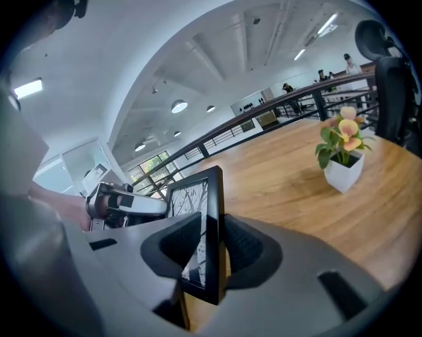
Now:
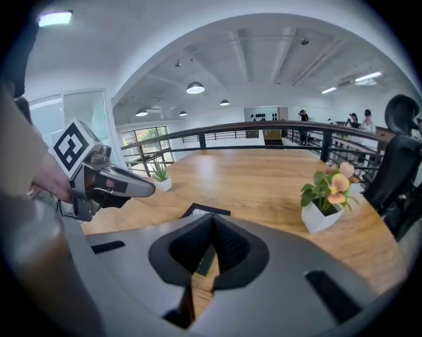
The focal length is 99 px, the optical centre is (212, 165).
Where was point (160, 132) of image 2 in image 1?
[163, 158]
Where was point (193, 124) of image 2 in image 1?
[190, 138]
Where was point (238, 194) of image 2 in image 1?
[256, 184]
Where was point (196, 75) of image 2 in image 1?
[174, 94]
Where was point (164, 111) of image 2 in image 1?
[159, 138]
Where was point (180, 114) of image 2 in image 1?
[174, 134]
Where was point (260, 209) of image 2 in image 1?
[283, 190]
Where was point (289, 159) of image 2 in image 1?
[291, 133]
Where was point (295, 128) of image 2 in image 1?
[285, 103]
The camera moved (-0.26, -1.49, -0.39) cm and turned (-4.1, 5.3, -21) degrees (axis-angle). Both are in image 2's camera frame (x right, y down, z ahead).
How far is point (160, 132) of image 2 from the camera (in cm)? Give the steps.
Same point in image 1: (163, 158)
Lens distortion: too large to triangulate
Depth by eye ≈ 580.3 cm
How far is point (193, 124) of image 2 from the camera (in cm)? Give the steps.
Same point in image 1: (190, 138)
Lens distortion: small
Without the rotation = (190, 138) rotated by (4.1, -5.3, 21) degrees = (193, 122)
Parallax in y = 122 - 124 = -2 px, too small to triangulate
Depth by eye ≈ 605.0 cm
